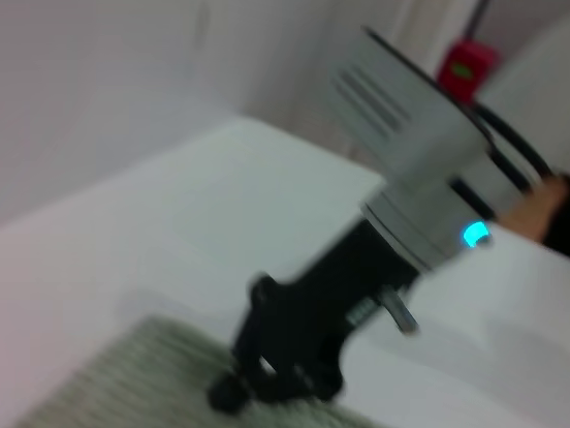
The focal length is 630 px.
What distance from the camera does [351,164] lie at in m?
0.748

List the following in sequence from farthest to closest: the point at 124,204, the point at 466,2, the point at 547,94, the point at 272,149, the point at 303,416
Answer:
1. the point at 466,2
2. the point at 272,149
3. the point at 124,204
4. the point at 303,416
5. the point at 547,94

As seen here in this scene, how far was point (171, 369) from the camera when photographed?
38.0cm

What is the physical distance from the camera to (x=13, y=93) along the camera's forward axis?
1.358 feet

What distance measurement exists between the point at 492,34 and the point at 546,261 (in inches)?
68.41

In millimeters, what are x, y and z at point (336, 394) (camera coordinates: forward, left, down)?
(326, -26, 94)

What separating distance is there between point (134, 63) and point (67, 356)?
25.6cm

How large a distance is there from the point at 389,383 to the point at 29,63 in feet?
1.055

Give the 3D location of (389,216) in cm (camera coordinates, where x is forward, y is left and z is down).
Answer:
(30.9, -5.2, 0.1)

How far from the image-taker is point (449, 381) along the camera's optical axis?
45.5cm

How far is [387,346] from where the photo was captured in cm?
46.9

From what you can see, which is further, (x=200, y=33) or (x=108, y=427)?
(x=200, y=33)

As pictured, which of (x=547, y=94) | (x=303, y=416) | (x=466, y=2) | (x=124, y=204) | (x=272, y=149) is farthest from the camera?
(x=466, y=2)

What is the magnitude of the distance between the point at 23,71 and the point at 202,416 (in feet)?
0.808

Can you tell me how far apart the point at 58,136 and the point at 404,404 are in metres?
0.314

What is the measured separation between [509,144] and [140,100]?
0.357 m

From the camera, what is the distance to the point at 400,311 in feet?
1.034

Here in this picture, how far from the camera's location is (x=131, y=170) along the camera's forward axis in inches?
23.01

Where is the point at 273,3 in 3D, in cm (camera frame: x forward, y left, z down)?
(71.6, 1.3, -23.7)

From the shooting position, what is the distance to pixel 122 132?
0.550m

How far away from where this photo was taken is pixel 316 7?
845mm

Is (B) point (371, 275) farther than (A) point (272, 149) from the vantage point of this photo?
No

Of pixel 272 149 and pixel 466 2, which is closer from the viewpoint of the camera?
pixel 272 149
